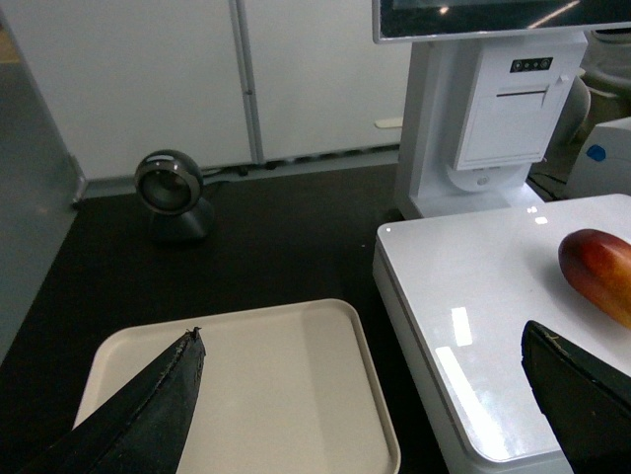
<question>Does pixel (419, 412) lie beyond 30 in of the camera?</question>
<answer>Nope</answer>
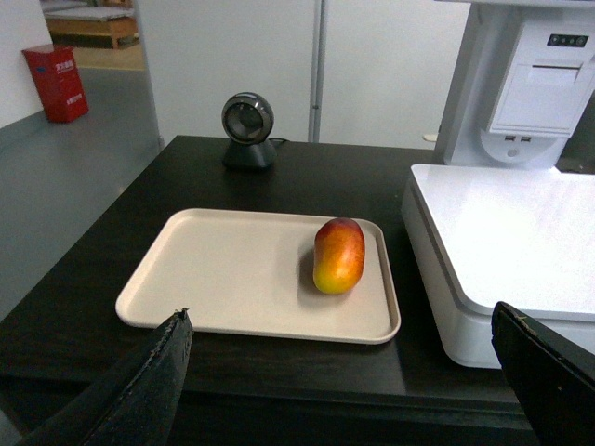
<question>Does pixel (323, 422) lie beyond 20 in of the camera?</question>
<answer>Nope</answer>
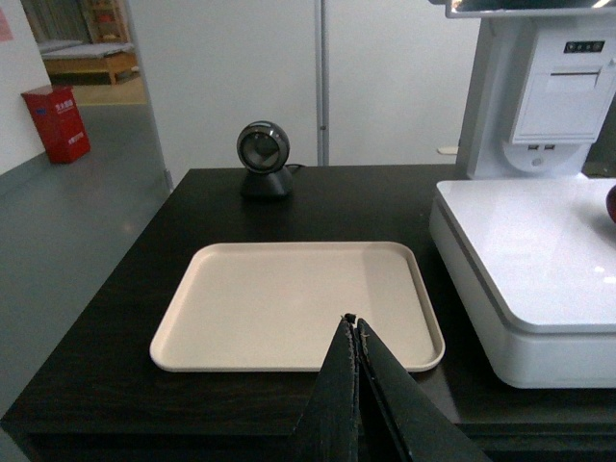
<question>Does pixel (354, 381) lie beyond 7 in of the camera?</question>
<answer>Nope</answer>
